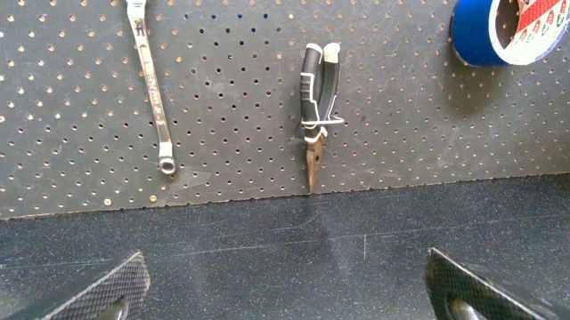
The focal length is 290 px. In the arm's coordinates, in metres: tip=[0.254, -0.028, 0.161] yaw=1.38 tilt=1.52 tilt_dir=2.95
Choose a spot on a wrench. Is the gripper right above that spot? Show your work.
Wrench: at (150, 84)
Spot straight below the gripper: below the image
Offset right in the image ≈ -0.143 m
Offset up in the image ≈ 0.214 m
Image right, in the arm's axes = (cos(yaw), sin(yaw)) = (cos(1.38), sin(1.38)) = (0.190, 0.982)
Image up, in the arm's axes = (-sin(yaw), cos(yaw)) = (-0.982, 0.190)
Move = offset right × image right + offset up × image up = -0.143 × (0.190, 0.982) + 0.214 × (-0.982, 0.190) = (-0.237, -0.100) m
Target = tip + move = (0.254, -0.028) + (-0.237, -0.100) = (0.017, -0.128) m
Length of the move = √((-0.237)² + (-0.100)²) = 0.257 m
Lined up (within 0.02 m)? 0.257 ≥ 0.02, so no
